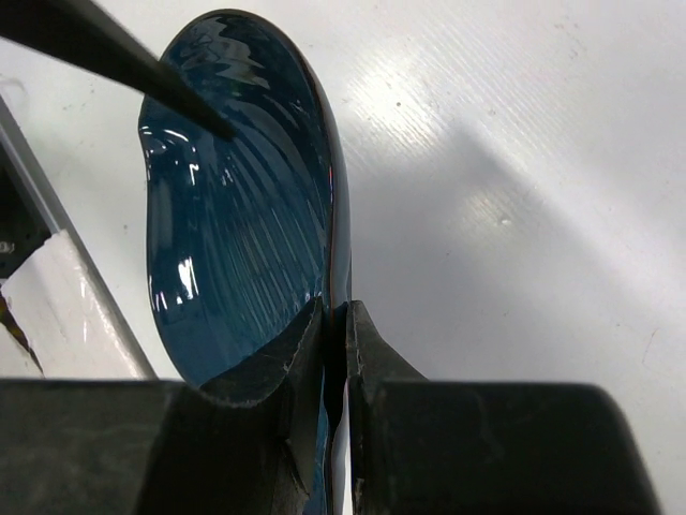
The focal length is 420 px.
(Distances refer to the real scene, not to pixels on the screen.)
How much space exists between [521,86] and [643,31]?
7.2 centimetres

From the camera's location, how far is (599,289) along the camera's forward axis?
0.242m

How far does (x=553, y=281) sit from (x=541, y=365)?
5.0cm

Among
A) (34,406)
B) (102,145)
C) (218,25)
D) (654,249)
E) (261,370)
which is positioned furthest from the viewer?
(102,145)

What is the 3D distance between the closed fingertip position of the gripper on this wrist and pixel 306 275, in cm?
2.6

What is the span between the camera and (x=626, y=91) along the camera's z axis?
24.5cm

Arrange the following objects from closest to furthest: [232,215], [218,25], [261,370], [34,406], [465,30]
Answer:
[34,406] < [261,370] < [218,25] < [232,215] < [465,30]

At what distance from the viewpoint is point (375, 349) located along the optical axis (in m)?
0.095

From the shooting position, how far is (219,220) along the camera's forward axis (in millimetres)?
192

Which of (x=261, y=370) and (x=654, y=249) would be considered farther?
(x=654, y=249)

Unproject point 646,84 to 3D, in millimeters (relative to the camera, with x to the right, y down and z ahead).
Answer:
(172, -100, 243)

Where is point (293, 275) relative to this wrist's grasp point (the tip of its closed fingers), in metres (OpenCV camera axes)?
(-0.019, -0.010, 0.025)

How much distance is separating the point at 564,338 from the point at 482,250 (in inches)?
2.74

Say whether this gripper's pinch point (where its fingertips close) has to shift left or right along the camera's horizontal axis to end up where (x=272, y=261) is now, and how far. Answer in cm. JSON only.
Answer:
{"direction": "left", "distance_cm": 2.8}

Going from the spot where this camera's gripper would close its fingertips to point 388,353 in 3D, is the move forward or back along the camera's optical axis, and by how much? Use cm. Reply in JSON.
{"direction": "back", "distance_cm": 5.6}

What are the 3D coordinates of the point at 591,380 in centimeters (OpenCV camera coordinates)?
(13.7, 7.2, 23.9)

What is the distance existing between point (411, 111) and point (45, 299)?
1.178 feet

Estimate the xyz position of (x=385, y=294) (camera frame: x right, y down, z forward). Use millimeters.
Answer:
(22, 26, 282)

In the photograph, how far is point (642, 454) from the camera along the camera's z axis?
227 mm

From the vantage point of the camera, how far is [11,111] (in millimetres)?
421

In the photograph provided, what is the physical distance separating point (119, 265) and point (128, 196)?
6.0cm

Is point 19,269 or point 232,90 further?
point 19,269

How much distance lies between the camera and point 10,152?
16.21 inches

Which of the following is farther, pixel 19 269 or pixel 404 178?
pixel 19 269

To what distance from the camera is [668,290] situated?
23.1 cm

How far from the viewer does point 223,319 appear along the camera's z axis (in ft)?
0.642

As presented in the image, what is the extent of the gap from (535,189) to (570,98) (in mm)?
59
